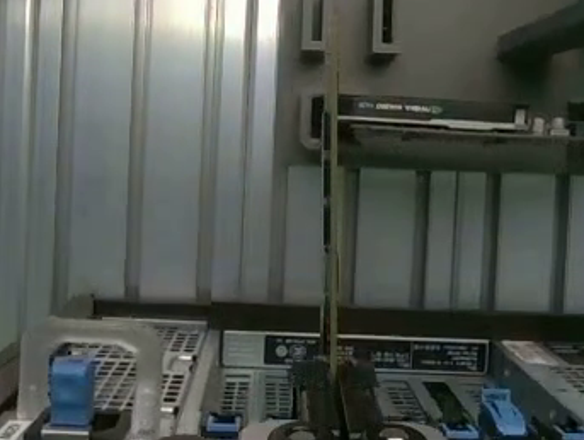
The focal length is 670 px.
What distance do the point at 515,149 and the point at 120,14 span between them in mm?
229

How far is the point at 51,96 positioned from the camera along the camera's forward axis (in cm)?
36.0

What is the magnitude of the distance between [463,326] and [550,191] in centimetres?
9.1

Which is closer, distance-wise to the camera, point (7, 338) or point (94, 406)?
point (94, 406)

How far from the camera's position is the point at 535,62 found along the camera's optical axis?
1.178 ft

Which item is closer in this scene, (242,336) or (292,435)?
(292,435)

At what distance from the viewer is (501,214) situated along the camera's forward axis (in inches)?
14.82

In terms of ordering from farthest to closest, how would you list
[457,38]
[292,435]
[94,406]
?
1. [457,38]
2. [94,406]
3. [292,435]

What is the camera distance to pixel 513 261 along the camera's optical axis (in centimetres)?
37.9

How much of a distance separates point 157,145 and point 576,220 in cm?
23.7

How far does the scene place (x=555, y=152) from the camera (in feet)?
1.207

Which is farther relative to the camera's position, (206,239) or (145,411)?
(206,239)

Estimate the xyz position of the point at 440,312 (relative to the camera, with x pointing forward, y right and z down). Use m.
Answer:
(0.365, 0.079, 0.049)

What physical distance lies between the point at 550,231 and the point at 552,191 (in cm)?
2.2

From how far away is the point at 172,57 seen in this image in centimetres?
36.0

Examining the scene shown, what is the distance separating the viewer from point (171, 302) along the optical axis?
37.4 centimetres

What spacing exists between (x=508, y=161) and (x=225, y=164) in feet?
0.512

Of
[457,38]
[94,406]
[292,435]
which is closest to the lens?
[292,435]

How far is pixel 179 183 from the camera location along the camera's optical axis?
1.205 ft

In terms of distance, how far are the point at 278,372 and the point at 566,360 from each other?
0.471 feet

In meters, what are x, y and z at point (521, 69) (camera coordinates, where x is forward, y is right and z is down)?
(0.359, 0.126, -0.082)

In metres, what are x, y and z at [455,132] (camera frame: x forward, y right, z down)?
(0.290, 0.071, -0.038)

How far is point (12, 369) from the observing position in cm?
25.3
